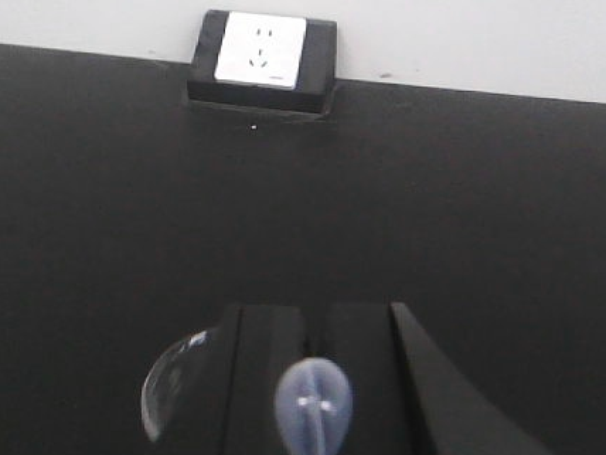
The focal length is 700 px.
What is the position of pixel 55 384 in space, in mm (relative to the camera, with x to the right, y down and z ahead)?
(-146, 92, 426)

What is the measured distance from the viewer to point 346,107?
71.3 cm

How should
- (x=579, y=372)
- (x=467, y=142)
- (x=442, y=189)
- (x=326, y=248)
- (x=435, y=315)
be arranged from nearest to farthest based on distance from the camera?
1. (x=579, y=372)
2. (x=435, y=315)
3. (x=326, y=248)
4. (x=442, y=189)
5. (x=467, y=142)

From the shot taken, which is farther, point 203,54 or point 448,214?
point 203,54

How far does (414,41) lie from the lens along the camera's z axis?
72.6cm

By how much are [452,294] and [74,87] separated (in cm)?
46.6

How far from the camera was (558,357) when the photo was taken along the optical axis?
1.480 feet

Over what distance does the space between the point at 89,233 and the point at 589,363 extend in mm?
365

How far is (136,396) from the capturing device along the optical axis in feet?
1.380

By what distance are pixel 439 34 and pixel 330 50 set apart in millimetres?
116

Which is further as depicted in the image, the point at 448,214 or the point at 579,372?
the point at 448,214

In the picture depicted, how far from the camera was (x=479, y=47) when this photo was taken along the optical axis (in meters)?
0.717

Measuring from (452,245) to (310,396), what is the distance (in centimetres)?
45.9

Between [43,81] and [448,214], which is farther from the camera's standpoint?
[43,81]

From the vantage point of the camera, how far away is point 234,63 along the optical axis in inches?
27.83

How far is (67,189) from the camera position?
1.924 ft

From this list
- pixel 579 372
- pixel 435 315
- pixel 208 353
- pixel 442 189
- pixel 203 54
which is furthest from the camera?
pixel 203 54

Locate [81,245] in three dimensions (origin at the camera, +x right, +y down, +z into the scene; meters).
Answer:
(-0.166, 0.013, 0.529)

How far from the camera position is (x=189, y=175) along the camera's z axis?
60.8 cm

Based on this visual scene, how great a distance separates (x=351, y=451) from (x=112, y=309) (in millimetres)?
412

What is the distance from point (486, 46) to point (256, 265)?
0.372 meters

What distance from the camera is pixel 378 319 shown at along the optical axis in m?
0.114

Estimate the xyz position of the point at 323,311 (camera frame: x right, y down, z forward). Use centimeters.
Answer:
(1.4, 5.7, 48.2)
